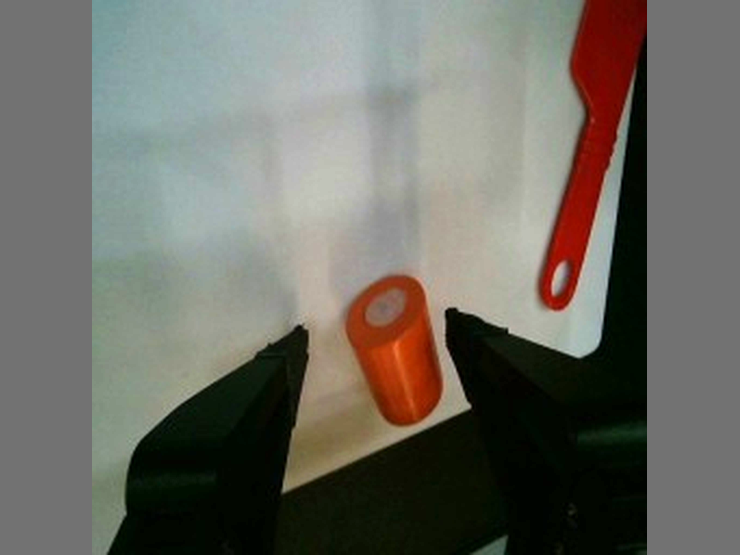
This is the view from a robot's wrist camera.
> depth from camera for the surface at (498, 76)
about 14.9 cm
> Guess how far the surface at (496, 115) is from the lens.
about 15.4 cm
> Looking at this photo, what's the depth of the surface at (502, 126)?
about 15.6 cm
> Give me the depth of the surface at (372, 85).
about 13.7 cm
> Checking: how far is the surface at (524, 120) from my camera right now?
about 15.8 cm
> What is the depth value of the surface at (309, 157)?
about 13.9 cm
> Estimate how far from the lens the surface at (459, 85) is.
about 14.6 cm
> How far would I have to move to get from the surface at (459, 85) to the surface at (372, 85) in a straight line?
about 3.9 cm
